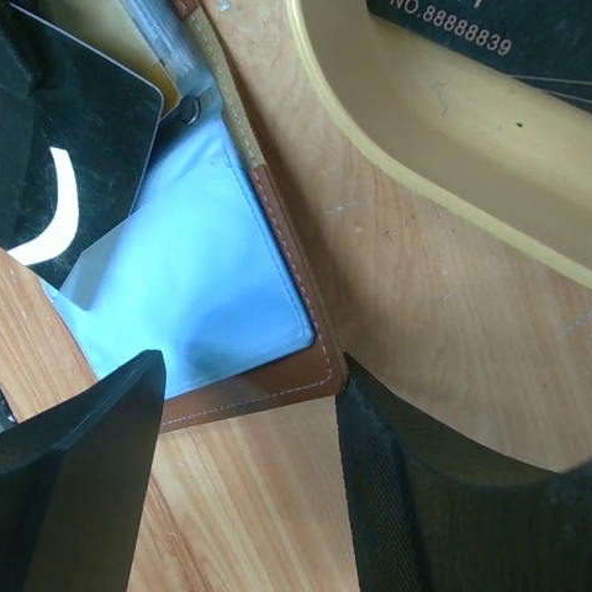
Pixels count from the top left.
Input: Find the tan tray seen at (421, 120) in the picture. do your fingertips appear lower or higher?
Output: Lower
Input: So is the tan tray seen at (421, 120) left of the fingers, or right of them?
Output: Right
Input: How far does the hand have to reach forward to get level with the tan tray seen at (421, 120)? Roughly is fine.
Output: 2 cm
